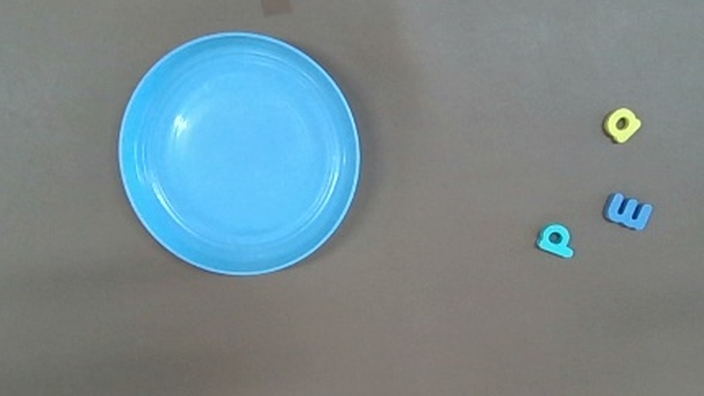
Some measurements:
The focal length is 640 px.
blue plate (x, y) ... 241,154
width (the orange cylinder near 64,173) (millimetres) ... Orange cylinder not visible
